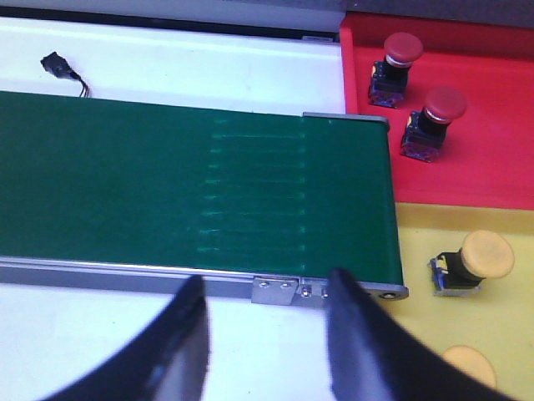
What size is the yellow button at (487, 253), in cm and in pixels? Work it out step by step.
True span ≈ 3.8 cm
Opposite edges: (461, 253), (513, 253)
Apparent span = 513 - 461 = 52 px
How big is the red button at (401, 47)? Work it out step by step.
True span ≈ 3.7 cm
Opposite edges: (384, 47), (422, 47)
Apparent span = 422 - 384 = 38 px
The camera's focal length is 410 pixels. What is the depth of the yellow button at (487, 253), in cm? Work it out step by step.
Depth = focal length * true span / apparent span = 410 * 3.8 / 52 = 30.0 cm
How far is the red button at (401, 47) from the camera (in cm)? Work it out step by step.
Depth = focal length * true span / apparent span = 410 * 3.7 / 38 = 39.9 cm
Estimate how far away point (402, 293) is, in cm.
30.3
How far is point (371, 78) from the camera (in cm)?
44.7
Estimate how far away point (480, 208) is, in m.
0.38
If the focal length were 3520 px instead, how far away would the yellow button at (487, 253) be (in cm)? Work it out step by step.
Depth = focal length * true span / apparent span = 3520 * 3.8 / 52 = 257.2 cm
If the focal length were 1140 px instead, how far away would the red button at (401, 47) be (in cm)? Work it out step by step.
Depth = focal length * true span / apparent span = 1140 * 3.7 / 38 = 111.0 cm
